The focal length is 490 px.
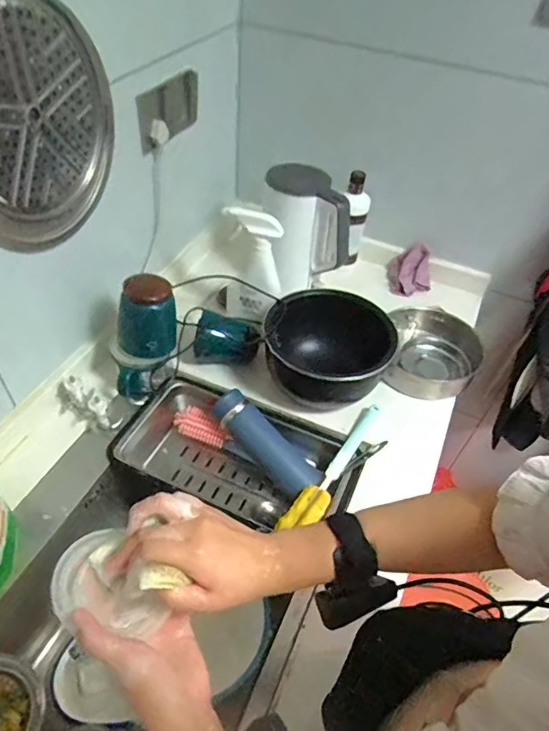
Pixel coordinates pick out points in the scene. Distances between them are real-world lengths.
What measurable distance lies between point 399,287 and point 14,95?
0.779m

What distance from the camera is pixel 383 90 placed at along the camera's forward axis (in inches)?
43.13

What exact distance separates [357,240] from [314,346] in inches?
15.04

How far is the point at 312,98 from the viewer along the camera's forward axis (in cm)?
120.6

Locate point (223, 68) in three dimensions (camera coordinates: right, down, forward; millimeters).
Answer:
(-104, -593, 1049)

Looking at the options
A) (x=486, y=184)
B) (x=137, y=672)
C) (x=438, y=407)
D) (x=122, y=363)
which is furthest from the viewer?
(x=486, y=184)

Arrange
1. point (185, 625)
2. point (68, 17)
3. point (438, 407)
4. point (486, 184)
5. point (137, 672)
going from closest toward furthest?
point (137, 672) → point (185, 625) → point (68, 17) → point (438, 407) → point (486, 184)

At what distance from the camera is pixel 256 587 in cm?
37.1

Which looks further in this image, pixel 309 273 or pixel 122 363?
pixel 309 273

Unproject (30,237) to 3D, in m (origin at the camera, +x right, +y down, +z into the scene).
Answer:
(-0.329, -0.169, 0.668)

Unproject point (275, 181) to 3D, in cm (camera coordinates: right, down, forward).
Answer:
(0.1, -32.7, 91.6)

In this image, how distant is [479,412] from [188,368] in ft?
2.706

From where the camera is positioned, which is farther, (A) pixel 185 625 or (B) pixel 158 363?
(B) pixel 158 363

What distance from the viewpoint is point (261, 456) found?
0.802 m

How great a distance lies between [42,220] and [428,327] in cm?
71.4

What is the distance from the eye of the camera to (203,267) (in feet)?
3.834

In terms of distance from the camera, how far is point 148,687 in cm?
32.3

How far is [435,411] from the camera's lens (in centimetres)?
92.9

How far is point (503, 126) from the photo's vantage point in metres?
1.016

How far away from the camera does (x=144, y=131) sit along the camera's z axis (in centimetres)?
84.0

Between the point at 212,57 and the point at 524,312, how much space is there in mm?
831

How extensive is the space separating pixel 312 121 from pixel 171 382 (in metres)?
0.777
